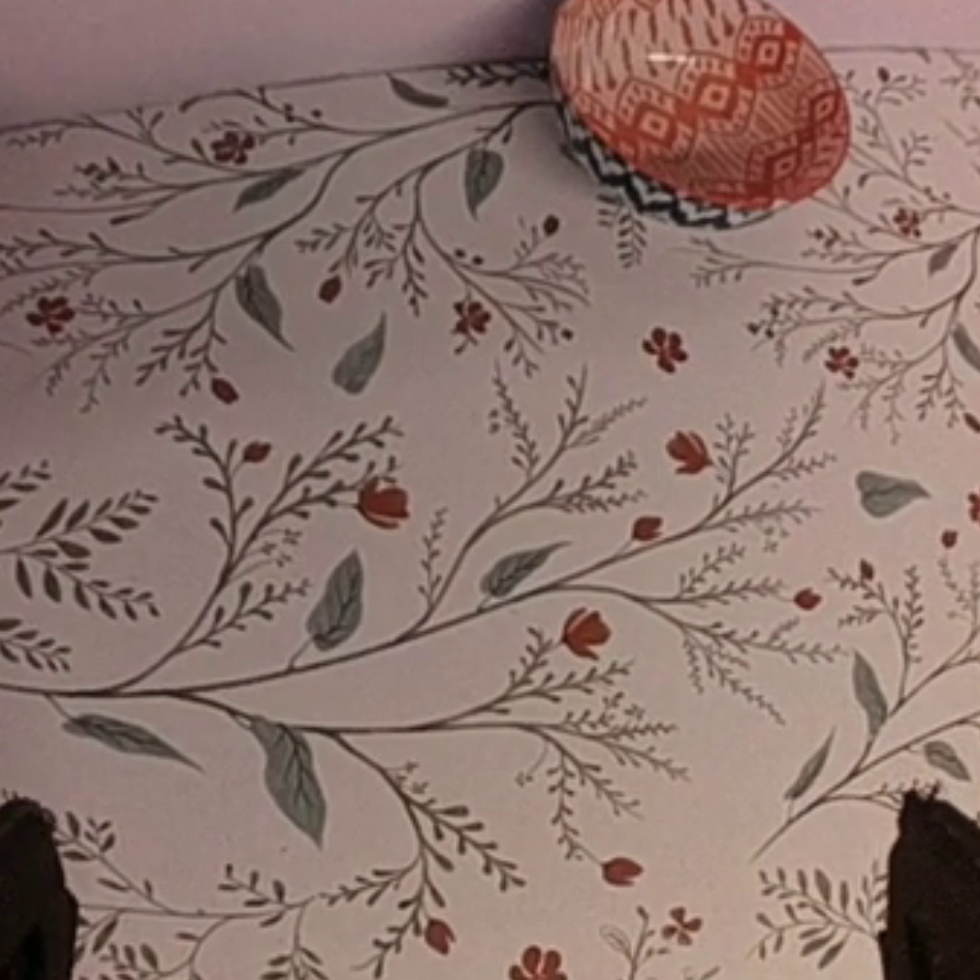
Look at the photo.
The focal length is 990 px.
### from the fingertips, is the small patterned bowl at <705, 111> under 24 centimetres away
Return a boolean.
false

